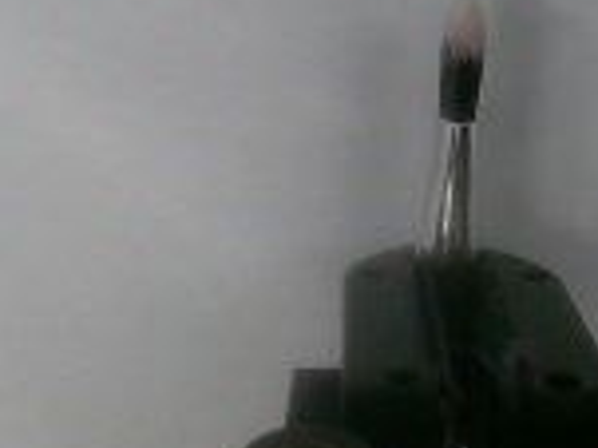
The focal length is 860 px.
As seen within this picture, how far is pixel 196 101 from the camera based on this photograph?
0.382 ft

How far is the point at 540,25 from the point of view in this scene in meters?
0.111

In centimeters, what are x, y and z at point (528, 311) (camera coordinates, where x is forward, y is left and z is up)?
(8.3, -2.3, -0.9)

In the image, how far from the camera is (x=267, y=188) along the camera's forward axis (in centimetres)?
11.7

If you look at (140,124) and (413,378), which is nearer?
(413,378)

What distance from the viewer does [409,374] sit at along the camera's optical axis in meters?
0.075

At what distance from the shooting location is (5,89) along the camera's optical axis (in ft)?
0.388

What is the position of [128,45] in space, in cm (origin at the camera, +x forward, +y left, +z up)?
(11.6, 2.2, 2.3)

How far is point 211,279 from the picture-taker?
4.71 inches

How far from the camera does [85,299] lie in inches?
4.79

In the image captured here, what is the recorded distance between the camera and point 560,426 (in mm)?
70

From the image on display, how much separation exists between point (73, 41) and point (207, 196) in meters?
0.026

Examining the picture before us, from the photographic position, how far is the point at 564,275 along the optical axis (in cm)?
11.5

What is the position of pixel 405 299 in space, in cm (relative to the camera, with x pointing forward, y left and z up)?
(9.0, -1.1, -0.8)

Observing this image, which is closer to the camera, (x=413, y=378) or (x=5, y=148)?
(x=413, y=378)

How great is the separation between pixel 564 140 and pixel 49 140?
0.069 metres

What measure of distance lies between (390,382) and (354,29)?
55 millimetres

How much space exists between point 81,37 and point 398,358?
0.214 ft
